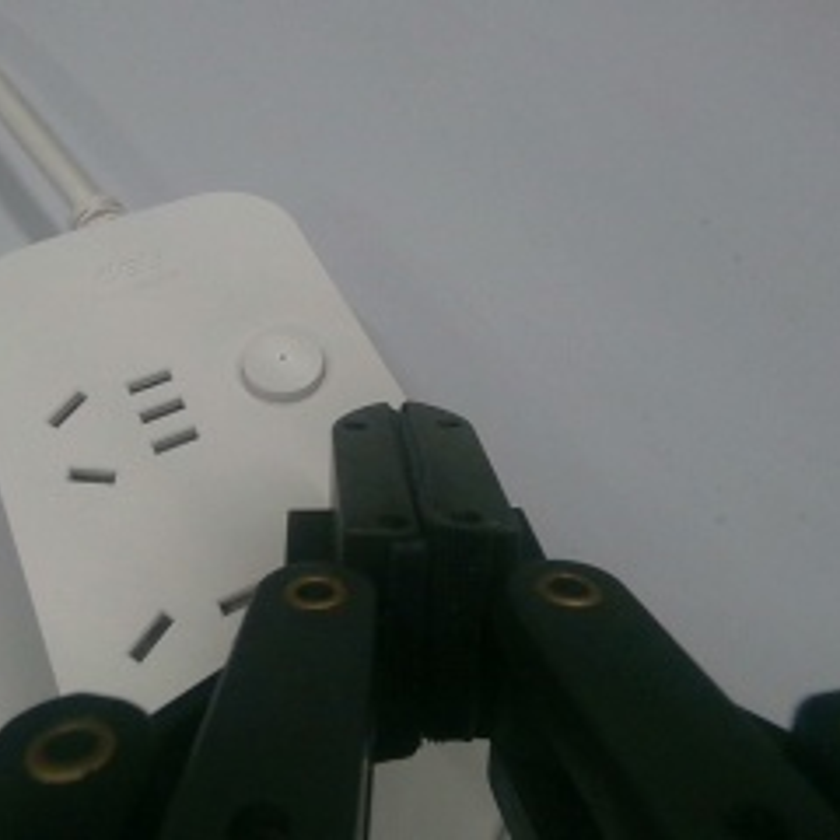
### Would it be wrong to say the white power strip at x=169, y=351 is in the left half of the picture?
No.

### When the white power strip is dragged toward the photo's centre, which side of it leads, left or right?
Right.

